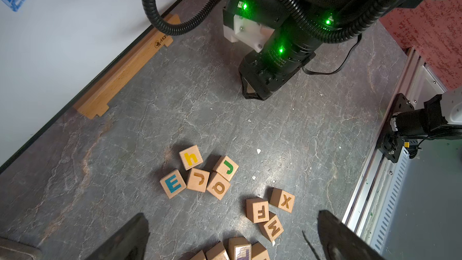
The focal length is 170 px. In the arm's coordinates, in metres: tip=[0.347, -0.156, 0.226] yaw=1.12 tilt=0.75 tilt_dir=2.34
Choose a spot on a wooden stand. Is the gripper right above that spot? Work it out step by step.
Wooden stand: at (91, 105)
Going straight down, the gripper lands at: (197, 184)
Error right in the image: about -0.140 m
Error up in the image: about 0.096 m
Image right, in the arm's axes = (cos(yaw), sin(yaw)) = (cos(1.12), sin(1.12)) = (0.436, 0.900)
Image up, in the arm's axes = (-sin(yaw), cos(yaw)) = (-0.900, 0.436)
Move = error right * image right + error up * image up = -0.140 * (0.436, 0.900) + 0.096 * (-0.900, 0.436) = (-0.147, -0.084) m
Target = tip + move = (0.347, -0.156) + (-0.147, -0.084) = (0.200, -0.240) m
Distance to move = sqrt((-0.147)^2 + (-0.084)^2) = 0.169 m
Lined up (within 0.02 m)? 0.169 >= 0.02, so no
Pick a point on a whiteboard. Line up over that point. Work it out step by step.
Whiteboard: at (66, 20)
Going straight down, the gripper lands at: (197, 184)
Error right in the image: about -0.151 m
Error up in the image: about 0.165 m
Image right, in the arm's axes = (cos(yaw), sin(yaw)) = (cos(1.12), sin(1.12)) = (0.436, 0.900)
Image up, in the arm's axes = (-sin(yaw), cos(yaw)) = (-0.900, 0.436)
Move = error right * image right + error up * image up = -0.151 * (0.436, 0.900) + 0.165 * (-0.900, 0.436) = (-0.214, -0.064) m
Target = tip + move = (0.347, -0.156) + (-0.214, -0.064) = (0.133, -0.220) m
Distance to move = sqrt((-0.214)^2 + (-0.064)^2) = 0.223 m
Lined up to begin with (within 0.02 m)? 0.223 >= 0.02, so no
